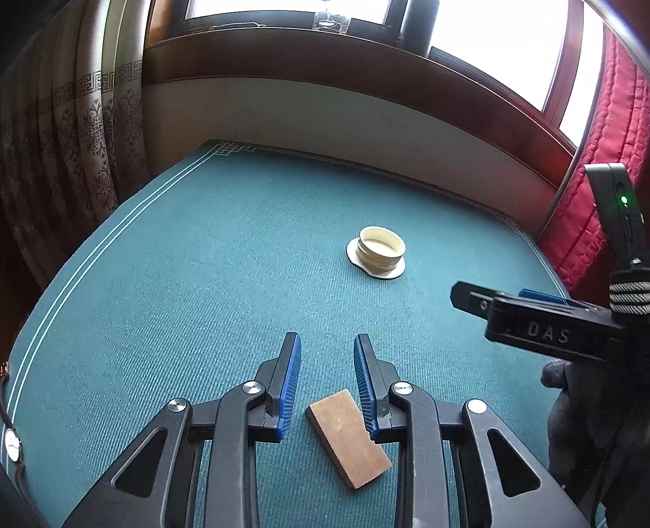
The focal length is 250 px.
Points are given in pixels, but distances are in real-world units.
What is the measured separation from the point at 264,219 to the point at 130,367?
209 mm

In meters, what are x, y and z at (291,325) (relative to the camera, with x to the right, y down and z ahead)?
(-0.026, 0.039, 0.187)

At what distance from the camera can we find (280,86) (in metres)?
0.374

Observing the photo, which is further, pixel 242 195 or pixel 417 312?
pixel 242 195

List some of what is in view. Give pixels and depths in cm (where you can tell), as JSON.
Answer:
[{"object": "flat brown wooden block", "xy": [349, 437], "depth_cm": 12.2}, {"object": "patterned curtain", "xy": [61, 162]}, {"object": "flange", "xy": [380, 254], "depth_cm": 23.5}, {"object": "red curtain", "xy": [615, 115]}]

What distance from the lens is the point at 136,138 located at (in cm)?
40.5

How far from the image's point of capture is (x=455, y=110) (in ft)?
1.192

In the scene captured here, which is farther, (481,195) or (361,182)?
(481,195)

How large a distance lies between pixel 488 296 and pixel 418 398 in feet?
0.293

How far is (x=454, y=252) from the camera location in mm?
314

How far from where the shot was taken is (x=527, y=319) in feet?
0.266

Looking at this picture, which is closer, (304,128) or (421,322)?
(421,322)

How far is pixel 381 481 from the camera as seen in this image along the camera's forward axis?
0.371 ft

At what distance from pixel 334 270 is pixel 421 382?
0.130 metres

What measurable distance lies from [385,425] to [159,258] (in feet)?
0.773

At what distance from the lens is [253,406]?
69 millimetres

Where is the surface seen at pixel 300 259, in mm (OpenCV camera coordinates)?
(-24, -15, 241)

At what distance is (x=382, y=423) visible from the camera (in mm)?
65
